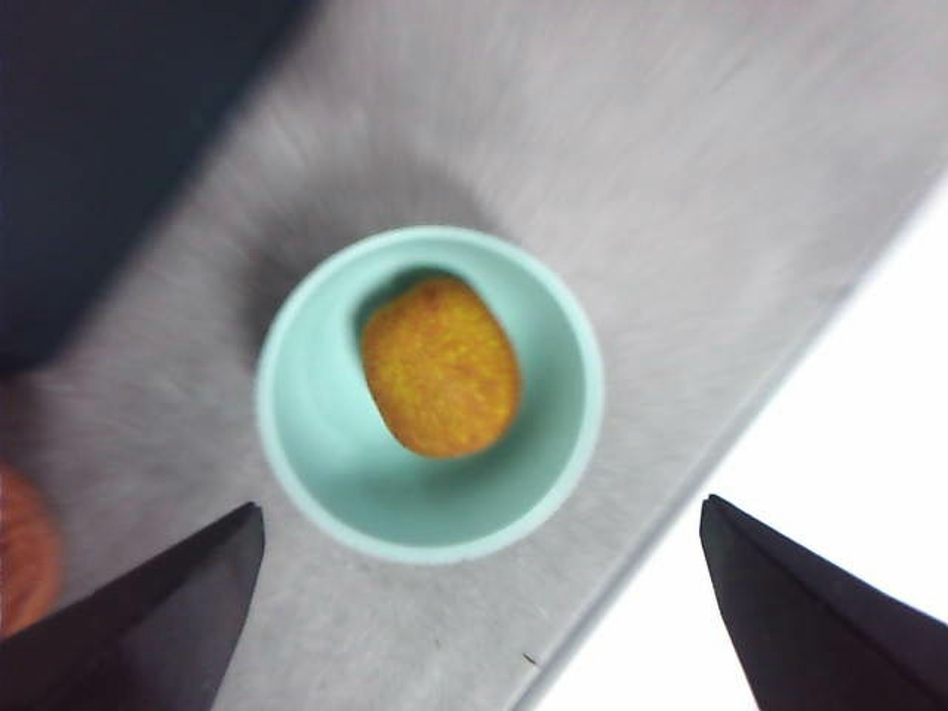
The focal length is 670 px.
Query: the fruit at pixel (439, 362) less than 6.8 centimetres from the end effector fingertips
Result: No
